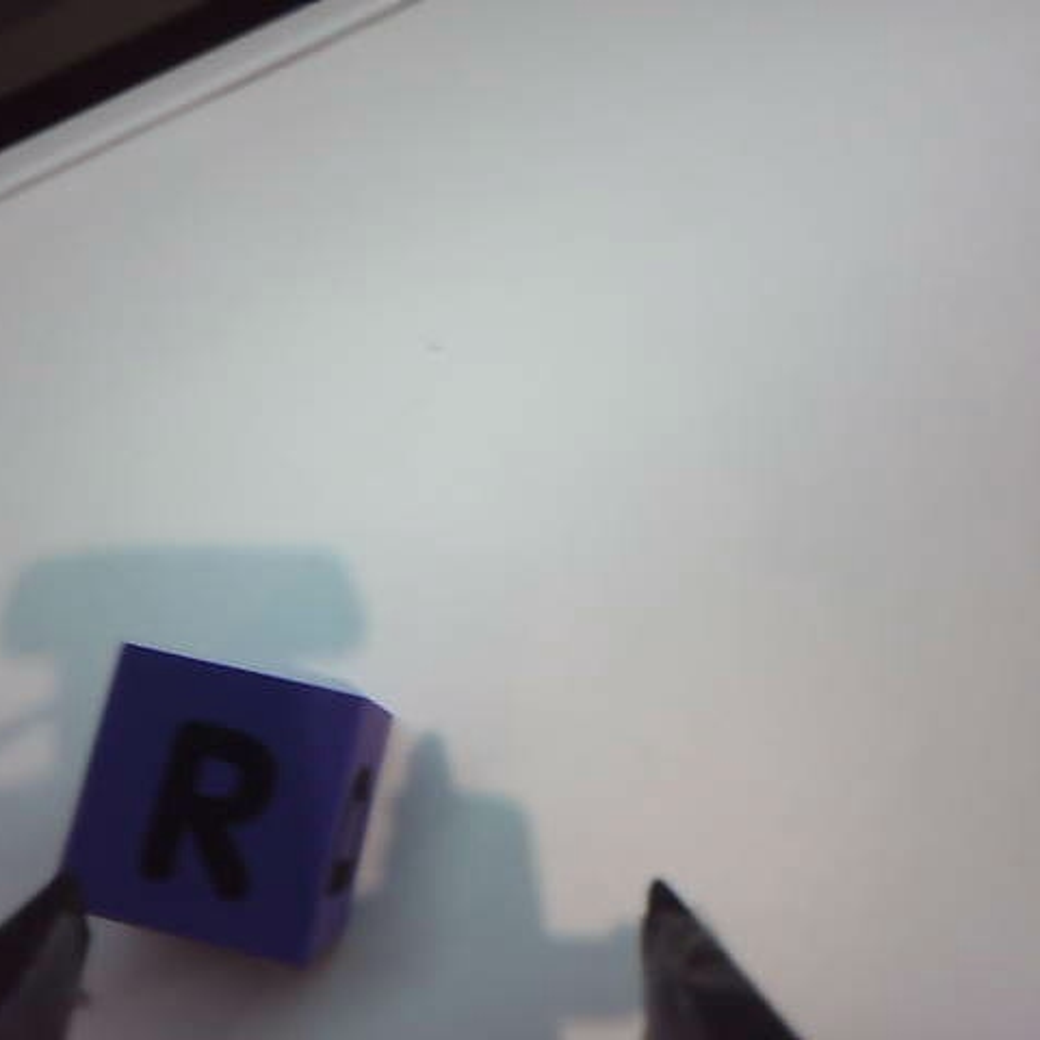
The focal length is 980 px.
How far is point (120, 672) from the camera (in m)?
0.193
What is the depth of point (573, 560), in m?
0.245
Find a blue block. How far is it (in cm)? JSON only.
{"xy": [222, 822], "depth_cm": 18.5}
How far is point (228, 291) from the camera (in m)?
0.267
